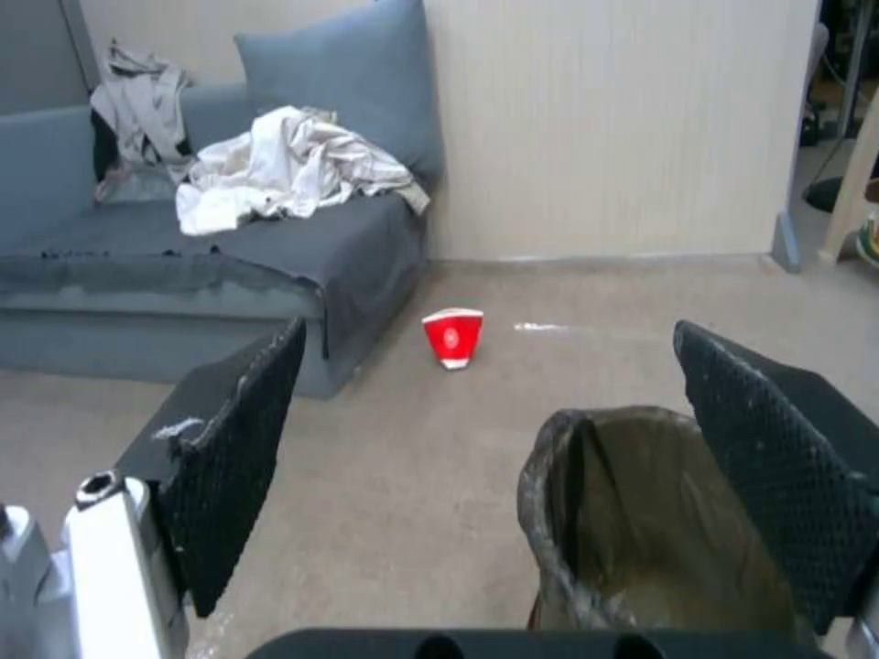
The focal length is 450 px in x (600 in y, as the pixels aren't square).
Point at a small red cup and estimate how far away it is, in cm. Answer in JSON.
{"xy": [451, 337], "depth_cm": 111.2}
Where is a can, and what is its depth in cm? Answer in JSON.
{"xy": [641, 521], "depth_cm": 54.9}
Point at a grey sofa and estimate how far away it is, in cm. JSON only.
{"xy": [184, 266], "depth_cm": 104.4}
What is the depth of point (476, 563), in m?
0.706
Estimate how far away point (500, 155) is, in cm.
150.2
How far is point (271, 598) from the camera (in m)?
0.685
